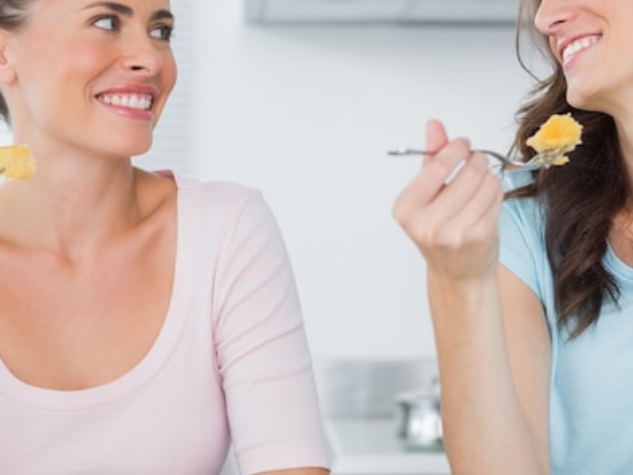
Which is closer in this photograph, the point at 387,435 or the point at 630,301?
the point at 630,301

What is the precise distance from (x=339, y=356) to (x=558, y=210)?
2.11 m

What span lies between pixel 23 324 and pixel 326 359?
2156mm

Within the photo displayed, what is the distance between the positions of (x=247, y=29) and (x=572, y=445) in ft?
7.76

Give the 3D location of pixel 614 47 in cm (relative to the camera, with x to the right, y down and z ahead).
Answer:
(39, -25, 172)

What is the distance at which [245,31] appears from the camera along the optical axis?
389 centimetres

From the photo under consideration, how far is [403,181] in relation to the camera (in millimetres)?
3913

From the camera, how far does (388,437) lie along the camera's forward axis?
3.42m

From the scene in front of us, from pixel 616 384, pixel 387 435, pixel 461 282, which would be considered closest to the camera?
pixel 461 282

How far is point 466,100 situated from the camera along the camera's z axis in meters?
3.91

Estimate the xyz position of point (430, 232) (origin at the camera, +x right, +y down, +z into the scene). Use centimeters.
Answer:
(12, -1, 139)

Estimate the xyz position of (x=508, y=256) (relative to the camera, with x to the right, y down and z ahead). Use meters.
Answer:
(0.26, 0.03, 1.80)

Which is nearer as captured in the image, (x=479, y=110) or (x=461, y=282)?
(x=461, y=282)

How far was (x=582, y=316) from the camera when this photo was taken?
1.76 meters

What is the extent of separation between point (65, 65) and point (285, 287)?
42cm

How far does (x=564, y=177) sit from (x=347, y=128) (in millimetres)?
2049

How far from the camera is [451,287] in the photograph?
4.87ft

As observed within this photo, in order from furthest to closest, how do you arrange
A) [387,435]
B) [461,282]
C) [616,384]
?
[387,435]
[616,384]
[461,282]

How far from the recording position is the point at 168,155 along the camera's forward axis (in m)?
3.96

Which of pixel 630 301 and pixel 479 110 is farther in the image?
pixel 479 110

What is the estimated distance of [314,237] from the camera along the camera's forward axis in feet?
12.8

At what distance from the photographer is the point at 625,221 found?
1855mm

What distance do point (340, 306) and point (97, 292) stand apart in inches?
84.4
